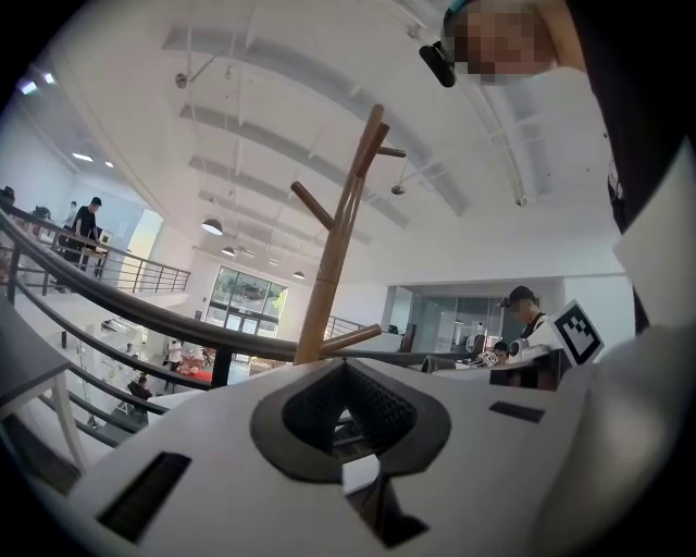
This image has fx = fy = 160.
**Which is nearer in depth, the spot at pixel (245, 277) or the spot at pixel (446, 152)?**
spot at pixel (446, 152)

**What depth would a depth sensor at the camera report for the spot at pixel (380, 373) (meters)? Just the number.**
0.08

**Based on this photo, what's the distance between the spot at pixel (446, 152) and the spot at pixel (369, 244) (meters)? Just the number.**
3.40

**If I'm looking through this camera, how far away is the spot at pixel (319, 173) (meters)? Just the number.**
2.90

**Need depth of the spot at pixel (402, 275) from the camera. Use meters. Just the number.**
3.97

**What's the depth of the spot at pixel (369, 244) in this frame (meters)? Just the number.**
5.07

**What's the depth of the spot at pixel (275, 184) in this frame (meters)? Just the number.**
3.46

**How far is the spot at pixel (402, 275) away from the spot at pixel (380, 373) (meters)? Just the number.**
4.12

